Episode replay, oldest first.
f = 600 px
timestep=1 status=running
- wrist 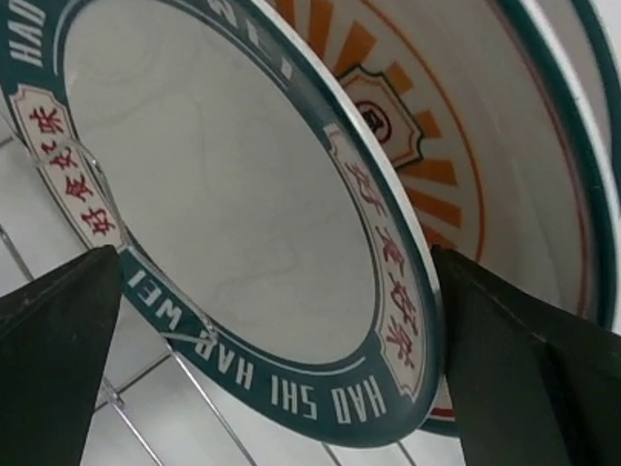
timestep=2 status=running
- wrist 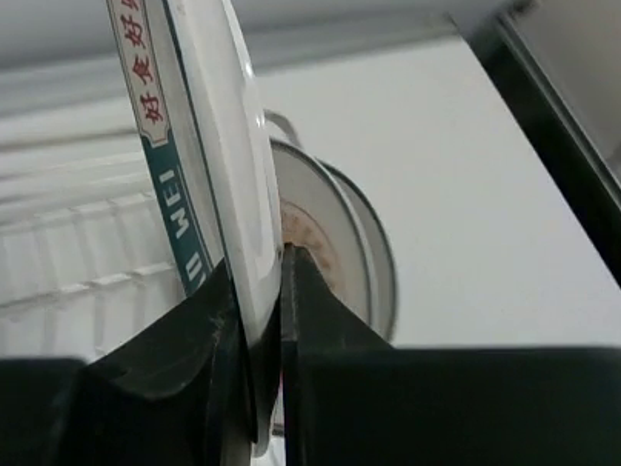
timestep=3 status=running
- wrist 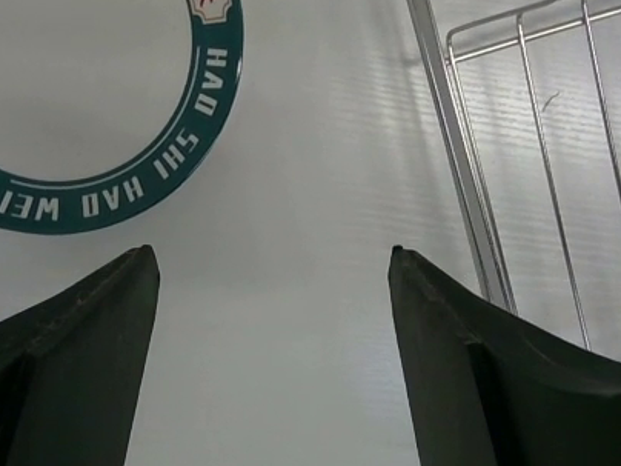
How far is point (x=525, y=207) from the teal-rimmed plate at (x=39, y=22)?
24.6 centimetres
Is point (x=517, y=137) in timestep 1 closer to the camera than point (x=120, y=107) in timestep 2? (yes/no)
Yes
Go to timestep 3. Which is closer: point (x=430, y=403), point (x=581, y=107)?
Point (x=430, y=403)
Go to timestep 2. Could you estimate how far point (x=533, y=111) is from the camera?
92.7 centimetres
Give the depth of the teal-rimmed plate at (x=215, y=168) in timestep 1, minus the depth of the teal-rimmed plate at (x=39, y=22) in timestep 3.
-8.7 centimetres
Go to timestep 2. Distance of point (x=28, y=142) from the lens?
48.7 centimetres
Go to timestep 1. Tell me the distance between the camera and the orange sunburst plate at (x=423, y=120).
14.4 centimetres
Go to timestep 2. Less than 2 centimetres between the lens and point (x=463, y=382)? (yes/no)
No
